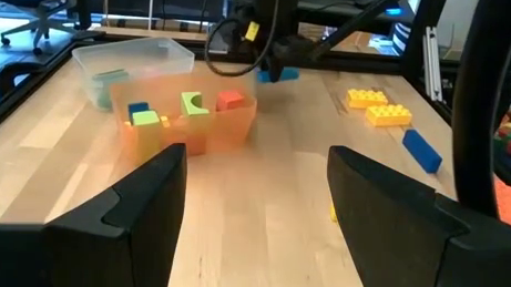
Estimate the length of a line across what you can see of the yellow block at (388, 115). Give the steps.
Actual span: about 7.0 cm
Edge pixels: (366, 115), (410, 115)
Span in the image = 410 - 366 = 44 px
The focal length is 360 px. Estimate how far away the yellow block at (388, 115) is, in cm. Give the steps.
Distance = focal length * actual span / span in the image = 360 * 7.0 / 44 = 57.3 cm
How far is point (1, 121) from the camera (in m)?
0.534
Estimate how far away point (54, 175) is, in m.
0.442
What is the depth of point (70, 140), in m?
0.505
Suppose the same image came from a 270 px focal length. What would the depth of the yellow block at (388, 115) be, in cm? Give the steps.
Distance = focal length * actual span / span in the image = 270 * 7.0 / 44 = 43.0 cm
